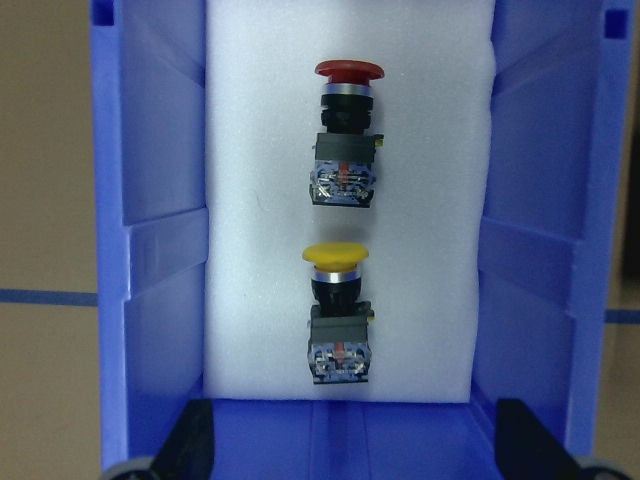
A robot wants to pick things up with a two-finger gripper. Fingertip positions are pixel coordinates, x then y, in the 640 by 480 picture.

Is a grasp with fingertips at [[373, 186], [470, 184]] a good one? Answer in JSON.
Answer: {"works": false, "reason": "finger_hits_object"}

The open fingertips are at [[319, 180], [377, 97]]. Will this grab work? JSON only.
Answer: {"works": false, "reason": "too_narrow"}

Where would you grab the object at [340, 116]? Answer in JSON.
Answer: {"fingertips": [[298, 137], [398, 142]]}

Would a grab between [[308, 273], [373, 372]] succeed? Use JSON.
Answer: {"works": false, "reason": "finger_hits_object"}

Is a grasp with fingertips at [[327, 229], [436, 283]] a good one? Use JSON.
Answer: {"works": false, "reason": "slips"}

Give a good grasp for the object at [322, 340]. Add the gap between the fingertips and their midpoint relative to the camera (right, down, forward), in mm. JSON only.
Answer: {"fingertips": [[293, 309], [390, 304]], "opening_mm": 59, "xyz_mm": [12, 40, 284]}

